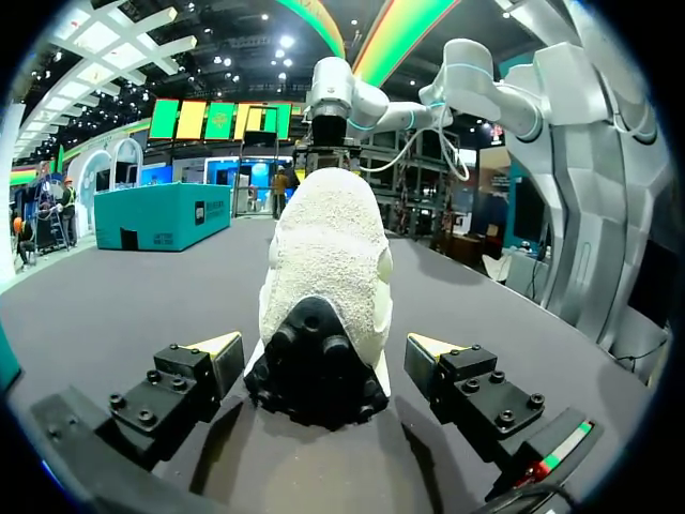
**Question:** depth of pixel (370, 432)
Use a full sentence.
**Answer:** Along the camera's viewing axis, pixel (370, 432) is 9.5 cm out.

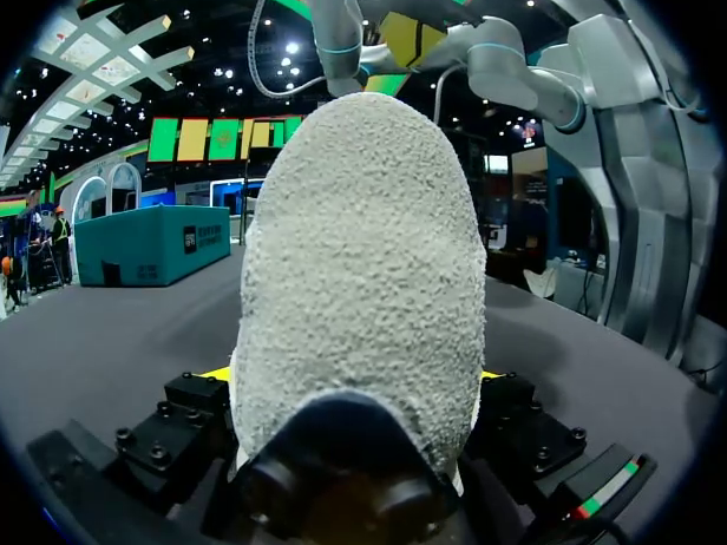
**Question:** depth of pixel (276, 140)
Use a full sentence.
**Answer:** Along the camera's viewing axis, pixel (276, 140) is 243.9 cm out.

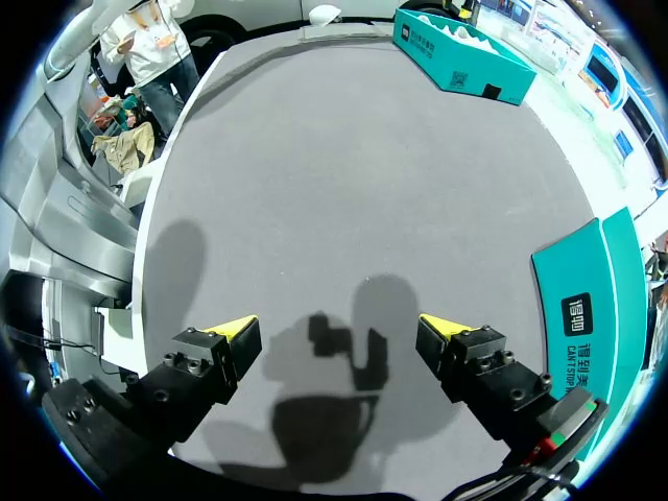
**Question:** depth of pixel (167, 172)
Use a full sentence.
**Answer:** Along the camera's viewing axis, pixel (167, 172) is 33.0 cm out.

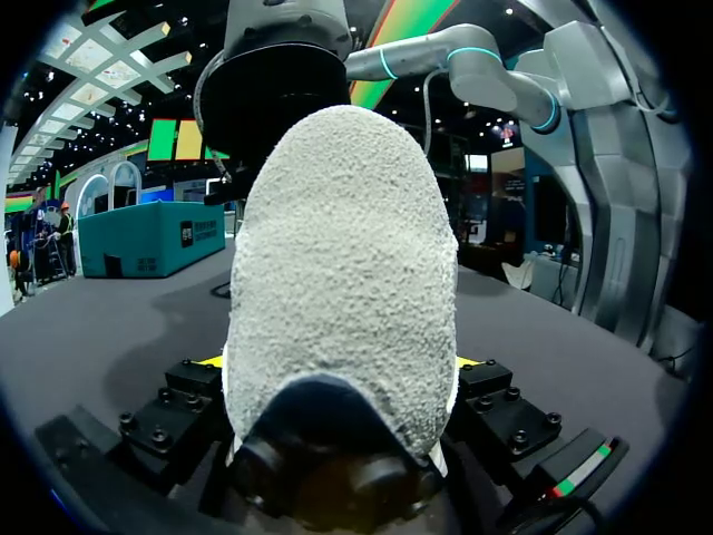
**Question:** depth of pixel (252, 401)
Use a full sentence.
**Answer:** Along the camera's viewing axis, pixel (252, 401) is 5.1 cm out.

